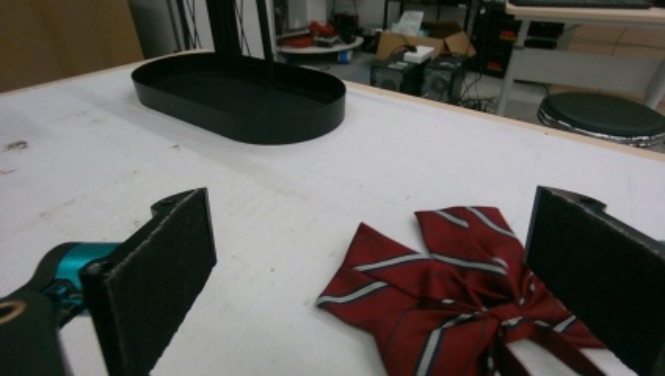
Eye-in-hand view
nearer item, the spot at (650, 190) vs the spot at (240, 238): spot at (240, 238)
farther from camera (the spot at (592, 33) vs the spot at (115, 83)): spot at (592, 33)
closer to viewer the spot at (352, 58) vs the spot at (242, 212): spot at (242, 212)
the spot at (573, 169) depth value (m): 0.290
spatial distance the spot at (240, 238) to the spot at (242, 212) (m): 0.028
